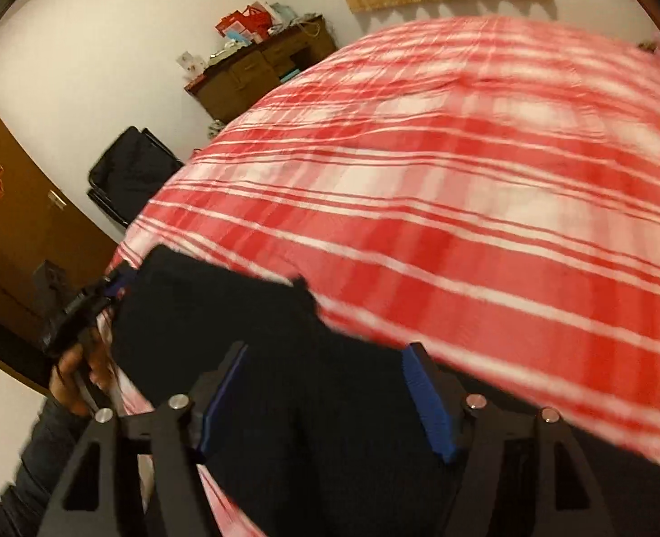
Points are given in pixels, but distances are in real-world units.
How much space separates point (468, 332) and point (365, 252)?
0.328 ft

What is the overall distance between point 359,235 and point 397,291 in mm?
65

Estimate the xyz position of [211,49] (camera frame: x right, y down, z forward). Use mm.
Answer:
(-916, -1739, 1549)

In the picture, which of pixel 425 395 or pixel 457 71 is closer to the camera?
pixel 425 395

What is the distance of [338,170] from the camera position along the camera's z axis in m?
0.300

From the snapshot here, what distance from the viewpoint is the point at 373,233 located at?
0.731 ft

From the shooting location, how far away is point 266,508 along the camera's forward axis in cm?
11.0

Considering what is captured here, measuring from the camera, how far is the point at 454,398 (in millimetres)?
76

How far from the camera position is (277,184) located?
13.21 inches

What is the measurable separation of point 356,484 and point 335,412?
1.73 inches

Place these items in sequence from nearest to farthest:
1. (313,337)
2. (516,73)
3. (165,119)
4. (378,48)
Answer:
(313,337) → (516,73) → (378,48) → (165,119)

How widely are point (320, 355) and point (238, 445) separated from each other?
7.9cm

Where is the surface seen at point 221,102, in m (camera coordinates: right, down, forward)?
(-0.760, -1.180, 1.622)

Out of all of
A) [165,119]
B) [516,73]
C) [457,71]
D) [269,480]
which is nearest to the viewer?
[269,480]

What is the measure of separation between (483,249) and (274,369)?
0.537 feet

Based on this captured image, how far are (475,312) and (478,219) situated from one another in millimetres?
77

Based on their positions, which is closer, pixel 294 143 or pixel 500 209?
pixel 500 209

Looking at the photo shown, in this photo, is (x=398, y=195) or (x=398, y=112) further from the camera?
(x=398, y=112)

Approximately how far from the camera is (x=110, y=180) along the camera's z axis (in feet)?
4.383

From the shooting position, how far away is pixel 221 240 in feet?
1.023

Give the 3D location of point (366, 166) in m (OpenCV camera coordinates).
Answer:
(0.039, -0.108, 0.283)

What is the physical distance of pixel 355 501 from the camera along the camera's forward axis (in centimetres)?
10.3

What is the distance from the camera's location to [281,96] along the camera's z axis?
1.781ft
